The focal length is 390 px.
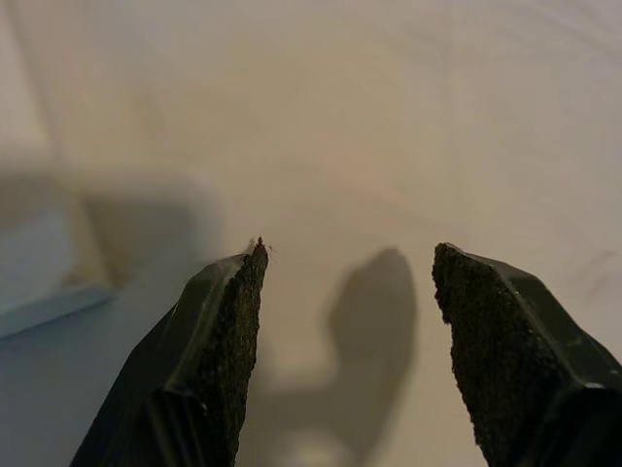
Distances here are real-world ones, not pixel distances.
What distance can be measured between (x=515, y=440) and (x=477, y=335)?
20mm

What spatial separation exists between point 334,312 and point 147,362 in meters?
0.06

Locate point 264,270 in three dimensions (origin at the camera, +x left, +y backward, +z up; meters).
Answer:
(0.014, -0.114, -0.012)

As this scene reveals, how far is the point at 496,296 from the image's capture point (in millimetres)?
75

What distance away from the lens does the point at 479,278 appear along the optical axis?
0.08 metres

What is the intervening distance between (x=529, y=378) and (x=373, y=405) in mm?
54

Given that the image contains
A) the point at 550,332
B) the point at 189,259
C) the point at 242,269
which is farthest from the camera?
the point at 189,259

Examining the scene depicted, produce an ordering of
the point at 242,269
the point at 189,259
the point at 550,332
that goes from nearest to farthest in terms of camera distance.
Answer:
the point at 550,332
the point at 242,269
the point at 189,259

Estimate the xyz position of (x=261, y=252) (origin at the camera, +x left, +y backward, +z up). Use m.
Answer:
(0.015, -0.112, -0.006)

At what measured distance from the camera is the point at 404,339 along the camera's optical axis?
11.5 centimetres

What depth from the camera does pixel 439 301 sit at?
10.8 cm

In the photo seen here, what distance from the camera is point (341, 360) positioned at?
0.365 ft

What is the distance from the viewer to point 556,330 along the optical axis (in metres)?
0.06

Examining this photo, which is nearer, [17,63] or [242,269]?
[242,269]

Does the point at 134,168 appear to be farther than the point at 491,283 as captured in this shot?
Yes

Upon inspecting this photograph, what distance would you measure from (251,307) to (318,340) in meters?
0.03

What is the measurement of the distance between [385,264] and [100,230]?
0.08 meters

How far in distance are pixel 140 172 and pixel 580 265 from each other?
0.14m

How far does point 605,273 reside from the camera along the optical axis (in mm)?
136

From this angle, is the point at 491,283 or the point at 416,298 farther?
the point at 416,298

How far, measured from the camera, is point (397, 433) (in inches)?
4.27

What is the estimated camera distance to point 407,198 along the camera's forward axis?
0.13 metres

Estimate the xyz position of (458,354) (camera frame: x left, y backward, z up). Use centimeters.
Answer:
(-3.3, -9.0, -2.8)
